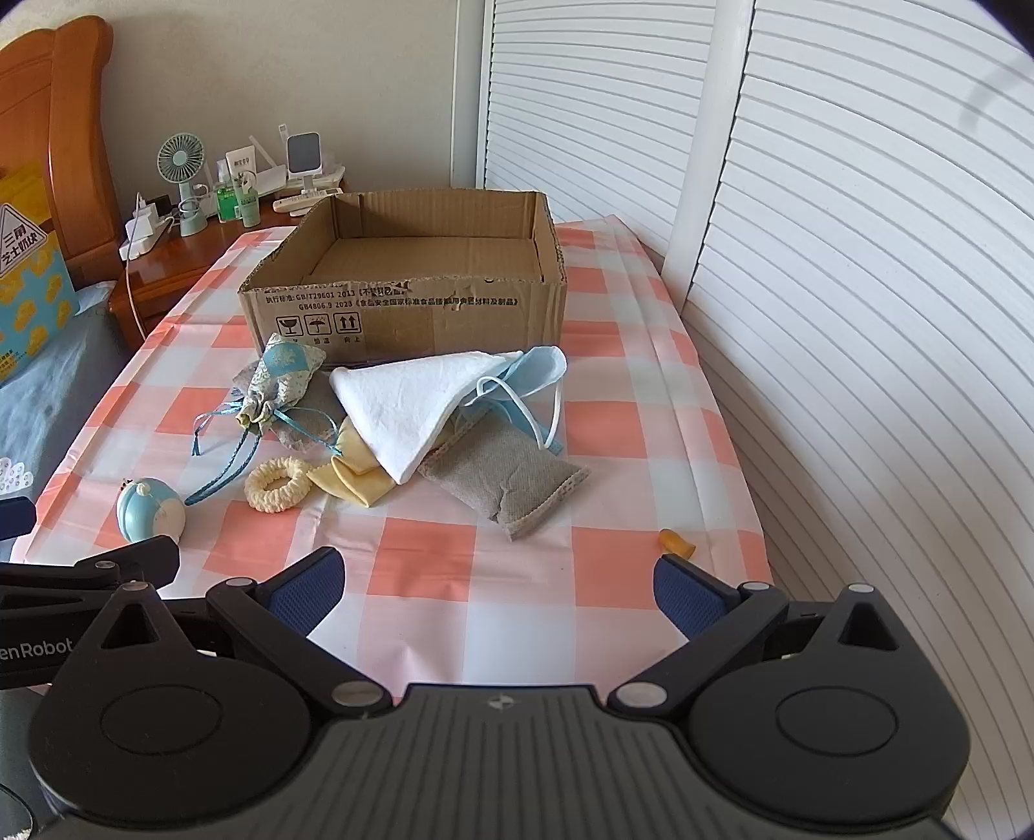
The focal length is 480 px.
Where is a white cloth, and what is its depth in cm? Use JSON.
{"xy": [400, 404], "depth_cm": 30.2}
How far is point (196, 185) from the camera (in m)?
0.72
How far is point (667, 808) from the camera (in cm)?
3.7
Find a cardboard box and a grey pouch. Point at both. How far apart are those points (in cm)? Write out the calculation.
Cardboard box: at (461, 258), depth ≈ 49.8 cm
Grey pouch: at (490, 464), depth ≈ 29.7 cm
Difference in the image plane ≈ 21.9 cm
Depth difference = 49.8 − 29.7 = 20.1 cm
Distance = √(difference in the image plane² + depth difference²) = √(21.9² + 20.1²) = 29.7 cm
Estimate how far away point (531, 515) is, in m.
0.28
